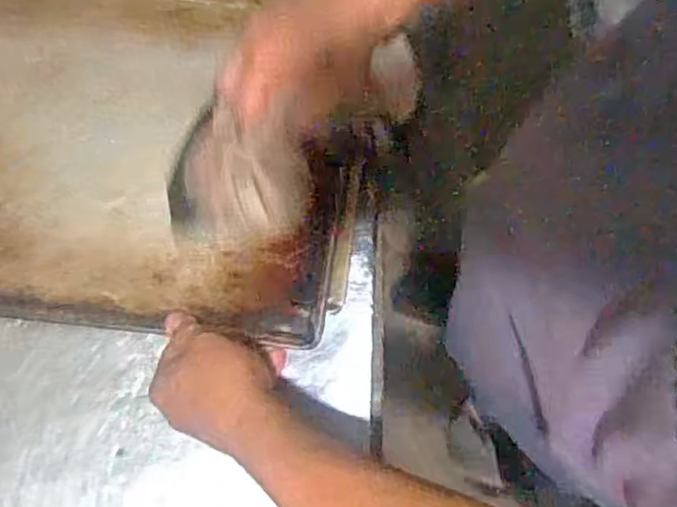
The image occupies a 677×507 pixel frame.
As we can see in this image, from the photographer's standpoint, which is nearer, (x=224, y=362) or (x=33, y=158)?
(x=224, y=362)

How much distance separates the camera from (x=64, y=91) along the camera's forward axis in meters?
0.588

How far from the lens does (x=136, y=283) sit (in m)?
0.537

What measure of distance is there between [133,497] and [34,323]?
6.23 inches

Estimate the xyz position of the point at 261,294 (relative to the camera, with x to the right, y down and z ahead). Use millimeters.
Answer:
(-58, 32, 524)

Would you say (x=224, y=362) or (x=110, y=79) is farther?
(x=110, y=79)

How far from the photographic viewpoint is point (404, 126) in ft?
1.762

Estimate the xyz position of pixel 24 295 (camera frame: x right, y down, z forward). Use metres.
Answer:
(-0.239, 0.033, 0.538)

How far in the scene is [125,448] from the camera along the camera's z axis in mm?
519

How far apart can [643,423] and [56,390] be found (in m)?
0.448

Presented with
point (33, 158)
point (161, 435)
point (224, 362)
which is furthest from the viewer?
point (33, 158)

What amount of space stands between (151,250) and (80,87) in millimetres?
161

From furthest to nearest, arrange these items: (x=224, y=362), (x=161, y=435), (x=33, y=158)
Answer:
1. (x=33, y=158)
2. (x=161, y=435)
3. (x=224, y=362)

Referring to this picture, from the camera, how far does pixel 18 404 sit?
53.4 cm

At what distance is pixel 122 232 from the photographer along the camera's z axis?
549mm

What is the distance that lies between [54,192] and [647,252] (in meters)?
0.469

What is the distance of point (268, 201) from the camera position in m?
0.509

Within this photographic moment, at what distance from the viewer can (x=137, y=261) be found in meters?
0.542

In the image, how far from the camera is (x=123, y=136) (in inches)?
22.65

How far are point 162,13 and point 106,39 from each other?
0.172 ft

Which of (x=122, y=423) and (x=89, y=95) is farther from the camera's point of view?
(x=89, y=95)

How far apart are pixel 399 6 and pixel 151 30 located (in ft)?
0.771

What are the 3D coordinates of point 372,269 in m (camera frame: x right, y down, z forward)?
(0.029, 0.013, 0.545)
